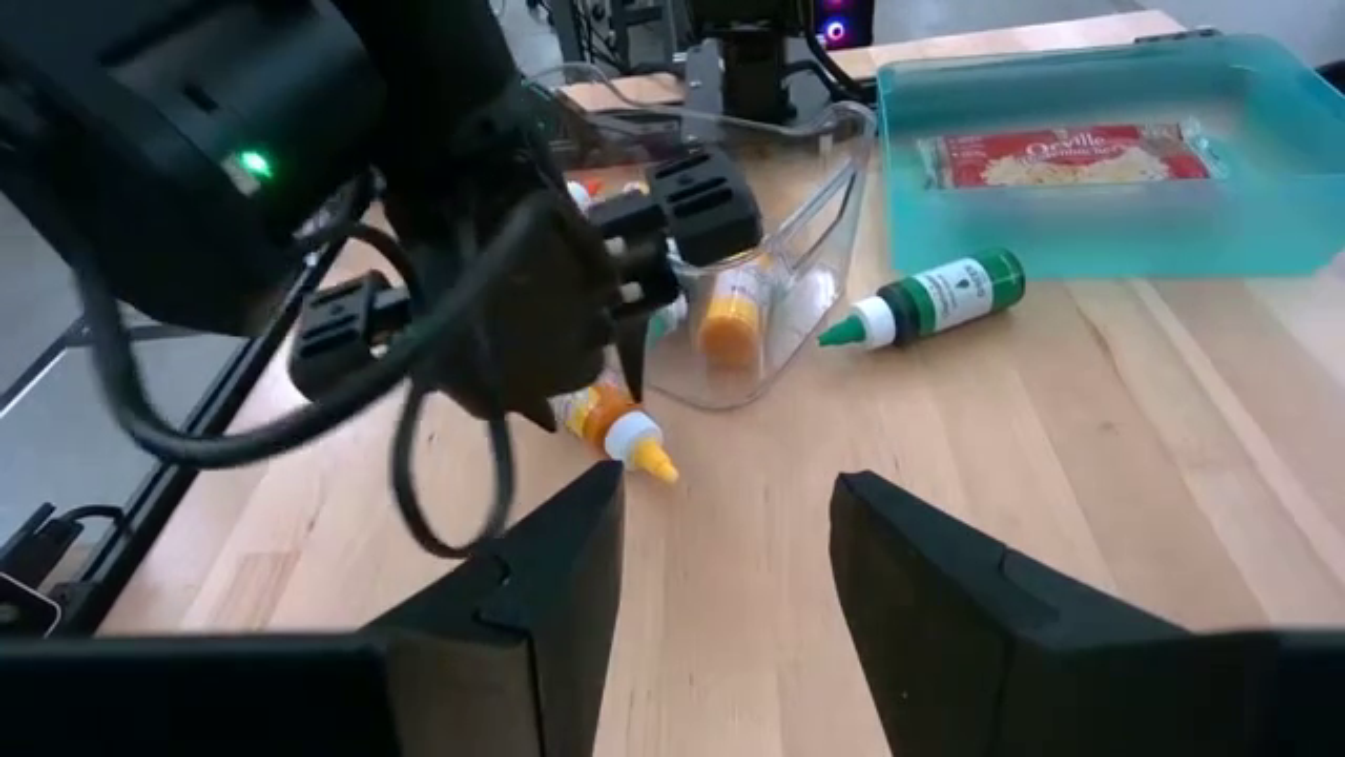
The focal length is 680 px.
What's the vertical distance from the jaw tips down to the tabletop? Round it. 19 centimeters
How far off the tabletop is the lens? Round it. 28 centimeters
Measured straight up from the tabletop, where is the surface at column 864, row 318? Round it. 3 centimeters
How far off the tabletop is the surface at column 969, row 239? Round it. 3 centimeters
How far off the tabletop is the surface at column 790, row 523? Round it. 0 centimeters
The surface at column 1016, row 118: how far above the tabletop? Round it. 2 centimeters
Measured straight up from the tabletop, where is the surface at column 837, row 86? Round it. 3 centimeters
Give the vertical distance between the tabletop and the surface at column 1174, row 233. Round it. 3 centimeters
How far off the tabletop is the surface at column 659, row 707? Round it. 0 centimeters
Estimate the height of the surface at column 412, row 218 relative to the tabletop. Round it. 18 centimeters
